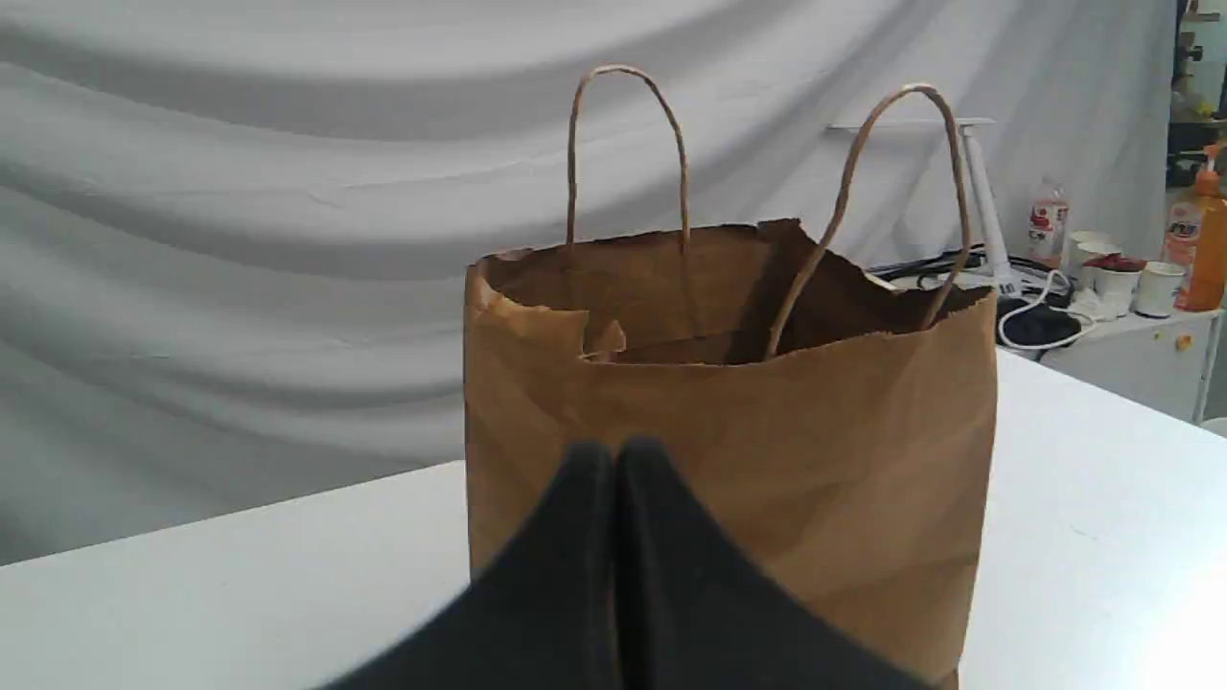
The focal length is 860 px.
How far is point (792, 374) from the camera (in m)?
0.310
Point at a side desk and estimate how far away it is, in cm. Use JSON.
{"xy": [1121, 336], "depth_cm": 158.6}
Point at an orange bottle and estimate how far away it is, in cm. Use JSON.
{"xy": [1197, 241], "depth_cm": 162.5}
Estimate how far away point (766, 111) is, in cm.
145.1
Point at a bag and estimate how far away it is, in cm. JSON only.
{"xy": [767, 440], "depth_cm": 32.0}
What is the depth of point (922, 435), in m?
0.356
